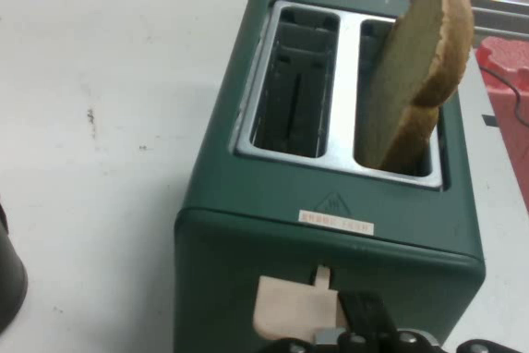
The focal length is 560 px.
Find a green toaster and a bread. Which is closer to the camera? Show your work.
Green toaster: pixel (281, 202), depth ≈ 22.8 cm
Bread: pixel (420, 68), depth ≈ 26.0 cm
Compare the depths: 22.8 < 26.0
Closer: green toaster
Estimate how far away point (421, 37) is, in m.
0.272
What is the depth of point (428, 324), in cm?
24.6
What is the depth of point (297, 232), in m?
0.221
